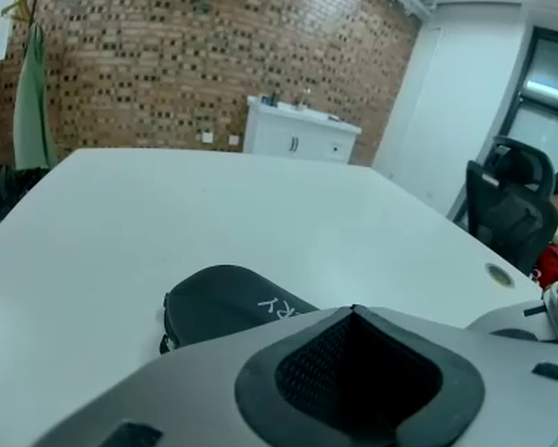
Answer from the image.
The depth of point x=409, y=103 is 72.5in.
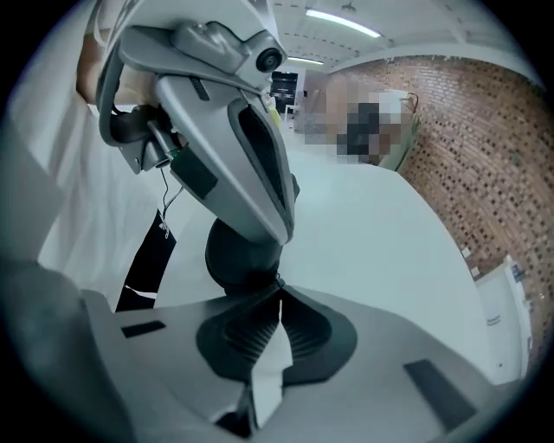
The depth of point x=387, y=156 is 51.9in.
